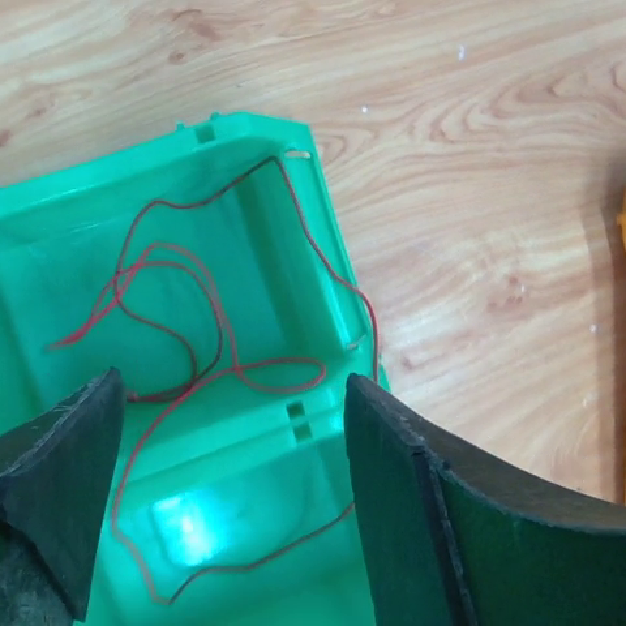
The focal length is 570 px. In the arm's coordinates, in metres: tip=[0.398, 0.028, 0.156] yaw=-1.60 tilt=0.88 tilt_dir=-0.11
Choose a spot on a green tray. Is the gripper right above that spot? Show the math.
Green tray: pixel (248, 125)
Where the gripper would land: (204, 348)
Offset right in the picture ≈ 0.012 m
Offset up in the picture ≈ 0.091 m
Picture right, in the arm's axes = (cos(yaw), sin(yaw)) = (cos(-1.60), sin(-1.60)) = (-0.029, -1.000)
Picture up, in the arm's axes = (-sin(yaw), cos(yaw)) = (1.000, -0.029)
Move = offset right · picture right + offset up · picture up = 0.012 · (-0.029, -1.000) + 0.091 · (1.000, -0.029) = (0.091, -0.015) m
Target = tip + move = (0.398, 0.028) + (0.091, -0.015) = (0.489, 0.013) m
Distance to move = √(0.091² + (-0.015)²) = 0.092 m
Lined up (within 0.02 m)? 0.092 ≥ 0.02, so no
